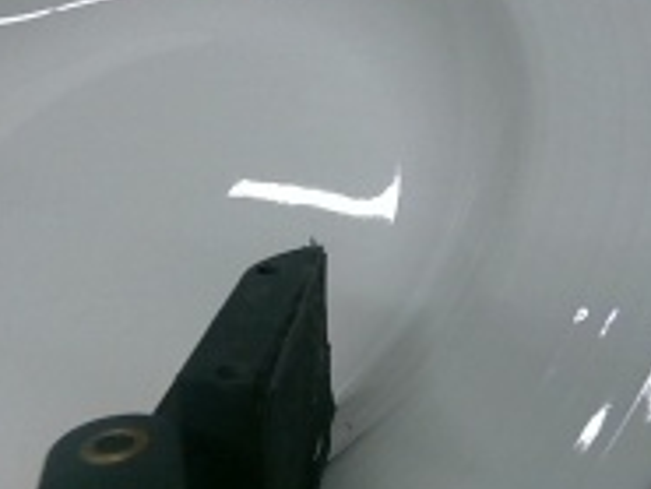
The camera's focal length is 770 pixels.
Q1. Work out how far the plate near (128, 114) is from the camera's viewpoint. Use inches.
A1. Around 6.6 in.

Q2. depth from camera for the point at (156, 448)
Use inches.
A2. Around 2.6 in.

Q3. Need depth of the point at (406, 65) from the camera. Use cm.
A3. Around 13.9 cm.

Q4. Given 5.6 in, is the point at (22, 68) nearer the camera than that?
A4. No.

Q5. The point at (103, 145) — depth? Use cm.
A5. Around 16.5 cm.

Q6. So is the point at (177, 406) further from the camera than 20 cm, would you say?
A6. No.

